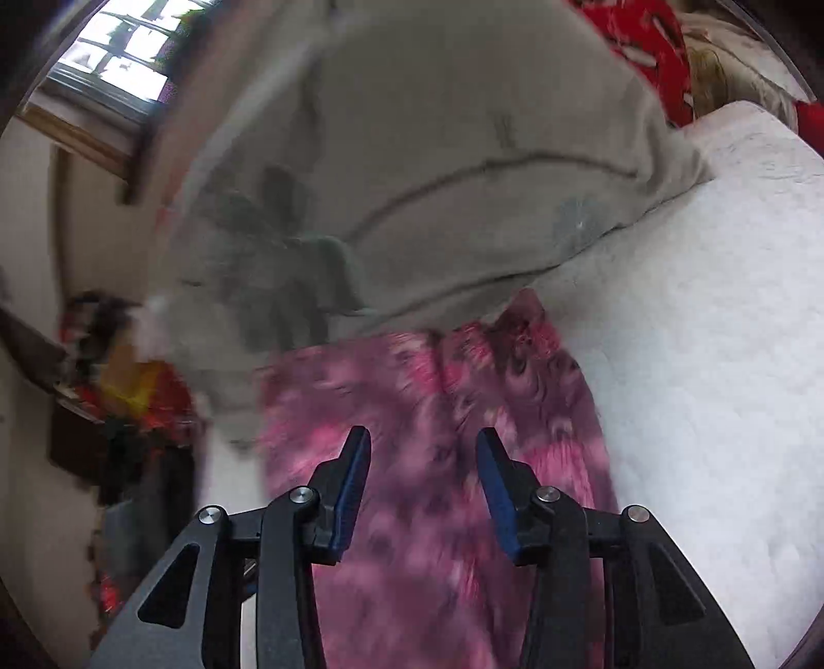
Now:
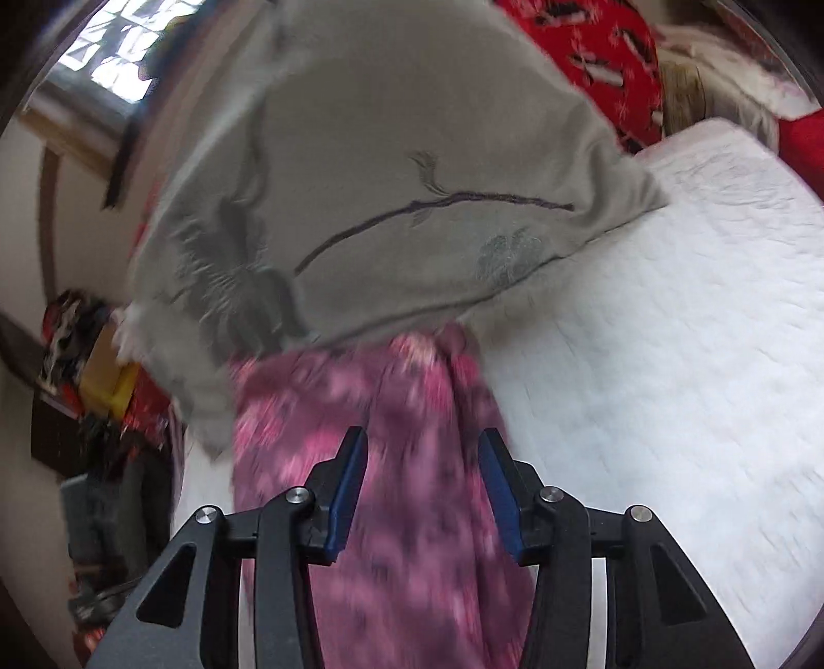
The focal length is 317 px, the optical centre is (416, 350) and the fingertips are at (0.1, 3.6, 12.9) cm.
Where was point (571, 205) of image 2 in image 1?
[635, 172]
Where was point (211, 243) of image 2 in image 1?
[249, 219]
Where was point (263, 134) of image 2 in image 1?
[319, 92]
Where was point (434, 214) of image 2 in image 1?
[509, 175]
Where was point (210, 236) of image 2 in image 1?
[249, 211]
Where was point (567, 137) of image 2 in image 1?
[626, 108]
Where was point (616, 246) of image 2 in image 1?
[674, 215]
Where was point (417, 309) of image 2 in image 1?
[485, 278]
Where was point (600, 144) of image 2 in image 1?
[654, 117]
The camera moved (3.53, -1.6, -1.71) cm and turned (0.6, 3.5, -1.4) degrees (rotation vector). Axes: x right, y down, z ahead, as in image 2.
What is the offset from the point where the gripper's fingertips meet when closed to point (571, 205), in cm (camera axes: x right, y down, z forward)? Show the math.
Same point in image 1: (635, 172)
Lens distortion: too large to triangulate
Estimated depth ≈ 17.6 cm
Right of the camera ≈ 10.3 cm
Down from the camera ≈ -9.6 cm
Offset = (right, down, depth) - fingertips = (10.3, -9.6, 17.6) - (0.1, 3.6, 12.9) = (10.2, -13.2, 4.7) cm
Would closing now pinch that exact spot? no
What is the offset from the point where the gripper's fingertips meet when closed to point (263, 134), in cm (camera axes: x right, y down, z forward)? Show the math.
Same point in image 1: (319, 92)
Lens distortion: too large to triangulate
Estimated depth ≈ 15.2 cm
Right of the camera ≈ -10.0 cm
Down from the camera ≈ -14.1 cm
Offset = (right, down, depth) - fingertips = (-10.0, -14.1, 15.2) - (0.1, 3.6, 12.9) = (-10.1, -17.7, 2.3) cm
Would closing now pinch that exact spot? no
